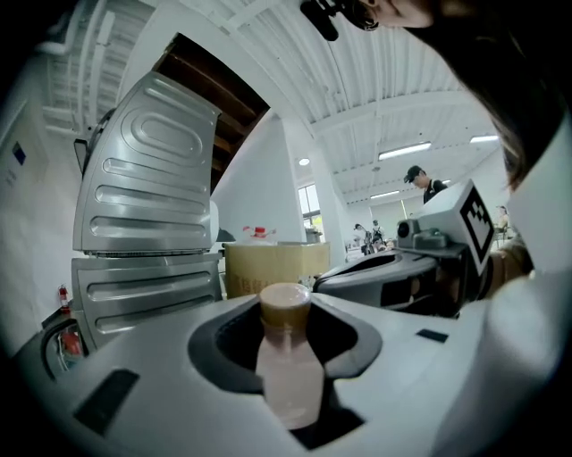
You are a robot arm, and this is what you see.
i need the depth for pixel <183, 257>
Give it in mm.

389

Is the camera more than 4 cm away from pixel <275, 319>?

Yes.

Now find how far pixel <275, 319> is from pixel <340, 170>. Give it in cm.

379.2

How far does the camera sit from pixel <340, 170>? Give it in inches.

126.4

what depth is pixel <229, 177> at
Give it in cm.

163.8

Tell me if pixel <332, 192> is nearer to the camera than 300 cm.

Yes.

